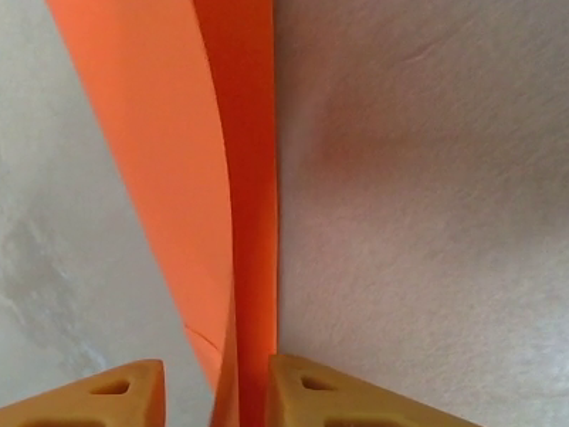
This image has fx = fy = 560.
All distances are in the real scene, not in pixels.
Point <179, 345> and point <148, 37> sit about 10.7 cm from each other.
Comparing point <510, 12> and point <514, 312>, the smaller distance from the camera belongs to point <510, 12>.
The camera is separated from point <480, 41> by 9.0 cm.
